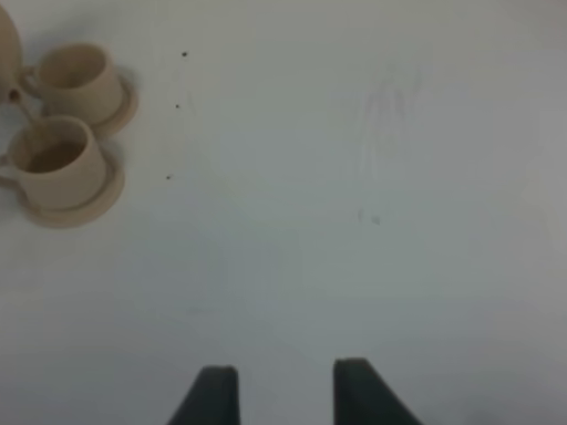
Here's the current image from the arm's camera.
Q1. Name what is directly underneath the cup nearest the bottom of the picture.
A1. A round beige saucer.

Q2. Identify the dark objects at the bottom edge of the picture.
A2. They look like the two fingers of the gripper.

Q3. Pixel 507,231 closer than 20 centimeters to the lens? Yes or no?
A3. no

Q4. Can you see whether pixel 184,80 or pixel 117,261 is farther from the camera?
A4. pixel 184,80

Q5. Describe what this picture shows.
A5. A pale, lightly marked surface has two beige cups on saucers and part of another beige object at the upper left, with two dark gripper fingers at the bottom edge.

